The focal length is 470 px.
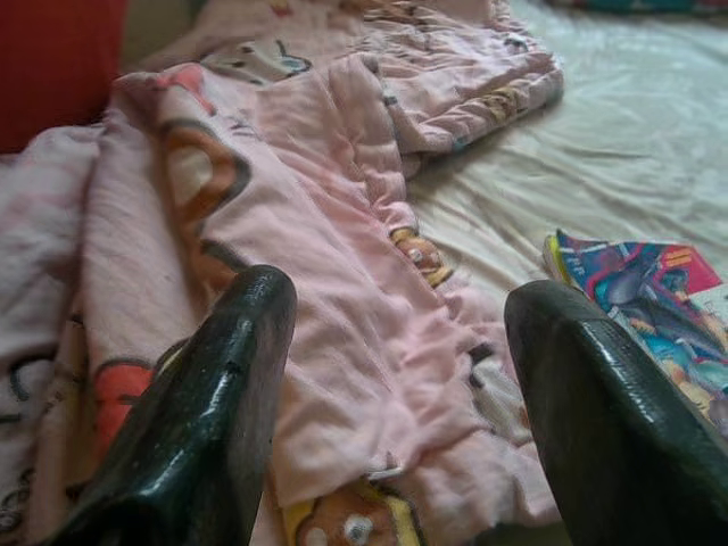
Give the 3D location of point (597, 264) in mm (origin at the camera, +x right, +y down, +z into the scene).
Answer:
(183, -8, 359)

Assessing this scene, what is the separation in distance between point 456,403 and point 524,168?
1.071ft

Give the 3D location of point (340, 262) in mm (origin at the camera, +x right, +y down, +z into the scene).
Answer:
(-16, -7, 274)

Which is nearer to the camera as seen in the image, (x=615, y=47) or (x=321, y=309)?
(x=321, y=309)

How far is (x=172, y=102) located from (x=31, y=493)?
0.732 ft

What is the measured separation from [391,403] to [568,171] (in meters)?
0.369

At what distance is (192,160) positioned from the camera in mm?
265

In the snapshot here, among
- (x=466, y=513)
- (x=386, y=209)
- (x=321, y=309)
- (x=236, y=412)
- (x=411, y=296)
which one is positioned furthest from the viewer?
(x=386, y=209)

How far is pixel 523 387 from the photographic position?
0.096 meters

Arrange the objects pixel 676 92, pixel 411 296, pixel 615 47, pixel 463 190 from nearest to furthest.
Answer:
1. pixel 411 296
2. pixel 463 190
3. pixel 676 92
4. pixel 615 47

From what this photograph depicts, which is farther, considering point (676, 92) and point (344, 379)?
point (676, 92)

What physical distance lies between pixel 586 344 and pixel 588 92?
2.266 ft

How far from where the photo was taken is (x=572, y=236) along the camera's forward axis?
404 mm

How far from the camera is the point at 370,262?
310 mm

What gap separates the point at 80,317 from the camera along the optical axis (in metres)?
0.224

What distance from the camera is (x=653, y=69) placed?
2.336 ft

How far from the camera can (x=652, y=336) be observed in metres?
0.309

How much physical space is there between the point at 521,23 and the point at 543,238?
1.891ft

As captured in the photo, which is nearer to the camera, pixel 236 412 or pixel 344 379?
pixel 236 412

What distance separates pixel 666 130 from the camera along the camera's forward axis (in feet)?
1.864

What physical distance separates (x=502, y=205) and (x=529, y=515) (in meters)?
0.292

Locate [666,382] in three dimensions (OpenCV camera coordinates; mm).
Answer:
(41, 15, 62)

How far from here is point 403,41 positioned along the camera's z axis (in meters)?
0.710
